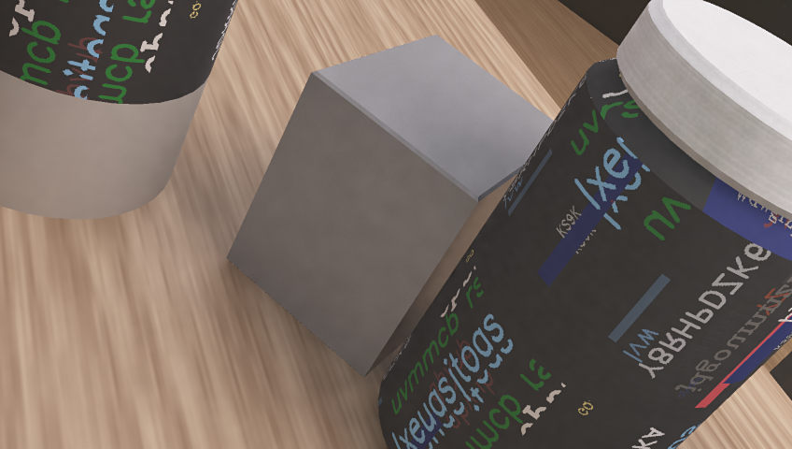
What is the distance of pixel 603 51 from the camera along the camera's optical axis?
10.942 feet

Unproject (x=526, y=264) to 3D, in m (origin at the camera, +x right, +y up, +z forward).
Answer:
(0.027, -0.008, 0.178)

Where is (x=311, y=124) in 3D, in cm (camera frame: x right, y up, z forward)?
(-2.2, 2.5, 21.9)

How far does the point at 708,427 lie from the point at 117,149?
0.214m

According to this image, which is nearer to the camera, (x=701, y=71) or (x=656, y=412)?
(x=701, y=71)

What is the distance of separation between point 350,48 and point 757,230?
272 millimetres

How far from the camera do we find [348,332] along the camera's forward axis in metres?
0.235

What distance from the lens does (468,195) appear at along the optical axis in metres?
0.203

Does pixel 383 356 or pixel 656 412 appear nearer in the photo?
pixel 656 412

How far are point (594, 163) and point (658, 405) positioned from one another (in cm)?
5.3

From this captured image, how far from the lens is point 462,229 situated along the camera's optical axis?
21.0 cm

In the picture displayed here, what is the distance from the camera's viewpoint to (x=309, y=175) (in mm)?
224

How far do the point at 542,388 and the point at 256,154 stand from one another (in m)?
0.153

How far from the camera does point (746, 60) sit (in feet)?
0.536

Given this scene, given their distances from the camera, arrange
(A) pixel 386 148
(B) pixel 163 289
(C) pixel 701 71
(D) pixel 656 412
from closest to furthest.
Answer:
(C) pixel 701 71 < (D) pixel 656 412 < (A) pixel 386 148 < (B) pixel 163 289

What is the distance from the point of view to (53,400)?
0.190 meters

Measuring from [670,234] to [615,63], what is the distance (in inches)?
1.71

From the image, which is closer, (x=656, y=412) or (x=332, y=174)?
(x=656, y=412)

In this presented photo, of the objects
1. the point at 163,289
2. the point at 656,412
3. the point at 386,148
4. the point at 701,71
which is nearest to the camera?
the point at 701,71

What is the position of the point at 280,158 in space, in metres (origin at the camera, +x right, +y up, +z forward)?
(-0.031, 0.018, 0.227)

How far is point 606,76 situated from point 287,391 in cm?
11.3

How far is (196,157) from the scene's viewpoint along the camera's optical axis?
0.920ft

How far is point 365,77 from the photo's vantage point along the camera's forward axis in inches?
8.78
